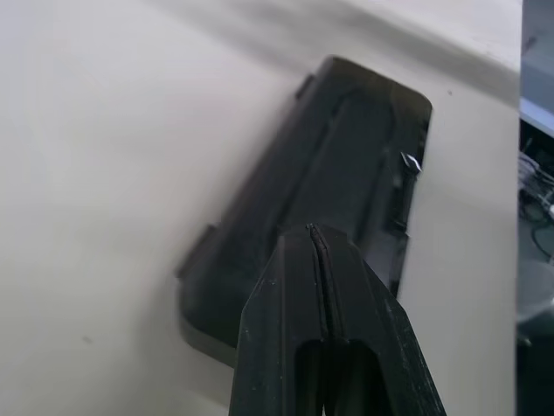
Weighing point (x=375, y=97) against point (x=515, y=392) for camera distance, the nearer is point (x=515, y=392).
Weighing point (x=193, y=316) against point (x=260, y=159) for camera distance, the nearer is point (x=193, y=316).
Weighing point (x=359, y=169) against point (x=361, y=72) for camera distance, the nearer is point (x=359, y=169).
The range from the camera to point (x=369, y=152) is 19 centimeters.
